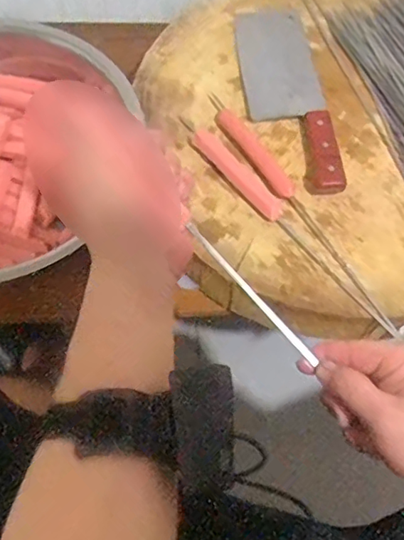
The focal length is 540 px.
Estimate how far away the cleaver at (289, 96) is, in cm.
59.0
